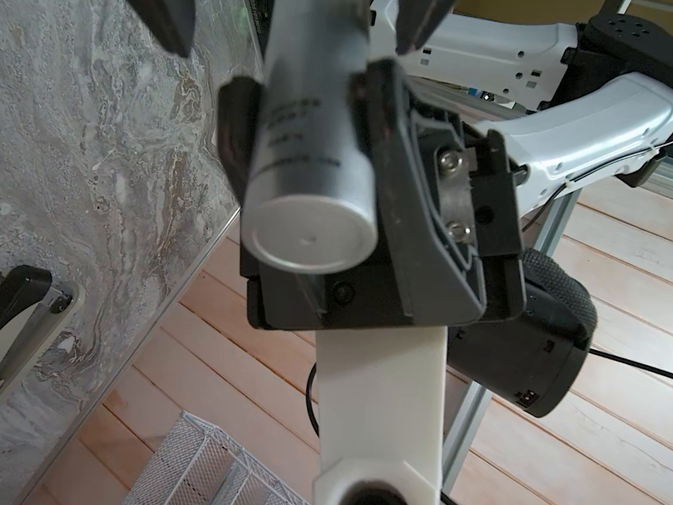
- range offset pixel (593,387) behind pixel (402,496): 0.458 m
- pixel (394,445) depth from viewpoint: 0.128 m
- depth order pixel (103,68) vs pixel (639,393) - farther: pixel (639,393)
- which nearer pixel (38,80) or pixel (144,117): pixel (38,80)
